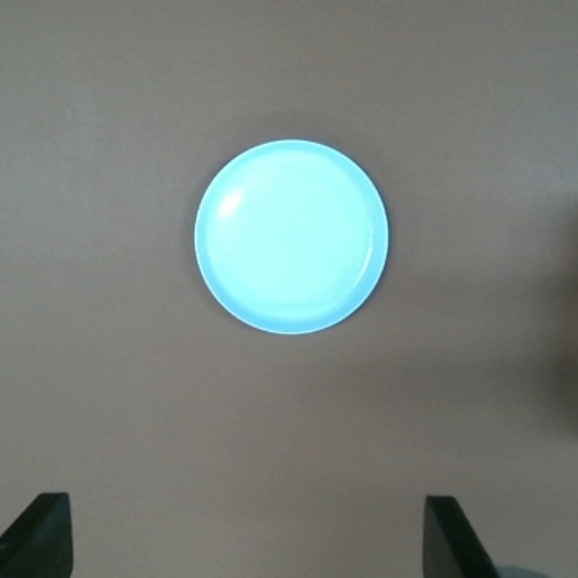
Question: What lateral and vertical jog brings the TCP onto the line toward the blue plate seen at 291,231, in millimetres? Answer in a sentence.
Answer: Aligning the claw with the blue plate seen at 291,231 in the end effector's frame takes 16 millimeters right and 95 millimeters up.

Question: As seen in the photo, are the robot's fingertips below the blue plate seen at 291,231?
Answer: Yes.

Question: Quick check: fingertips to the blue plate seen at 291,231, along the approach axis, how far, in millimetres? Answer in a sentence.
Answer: The remaining forward travel before the fingers are even with the blue plate seen at 291,231 is 433 millimeters.

